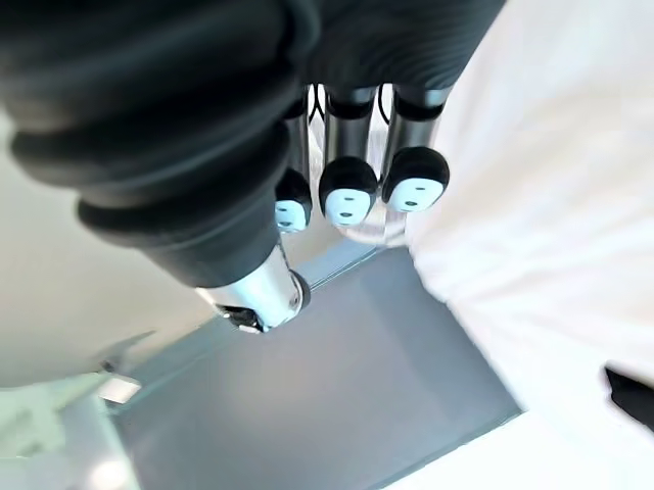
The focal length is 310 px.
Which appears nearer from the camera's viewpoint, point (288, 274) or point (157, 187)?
point (157, 187)

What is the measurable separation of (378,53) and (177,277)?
0.279 ft

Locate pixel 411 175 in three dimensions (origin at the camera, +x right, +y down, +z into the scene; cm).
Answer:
(3.6, -3.2, 12.0)

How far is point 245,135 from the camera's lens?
0.205ft

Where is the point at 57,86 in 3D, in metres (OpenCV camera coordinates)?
(-0.039, -0.026, 0.046)

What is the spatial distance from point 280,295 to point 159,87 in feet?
0.39

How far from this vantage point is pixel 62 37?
41mm

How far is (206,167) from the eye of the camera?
0.06m

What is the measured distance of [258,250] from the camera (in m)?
0.10

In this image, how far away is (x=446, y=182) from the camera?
120 mm

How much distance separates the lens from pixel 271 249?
0.11 m

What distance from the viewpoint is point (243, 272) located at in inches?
4.04

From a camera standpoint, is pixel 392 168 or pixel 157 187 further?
pixel 392 168

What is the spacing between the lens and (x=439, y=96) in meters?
0.10

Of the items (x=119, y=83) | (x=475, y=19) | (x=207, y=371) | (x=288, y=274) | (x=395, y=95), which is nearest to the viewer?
(x=119, y=83)

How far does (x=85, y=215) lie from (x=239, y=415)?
1.70m
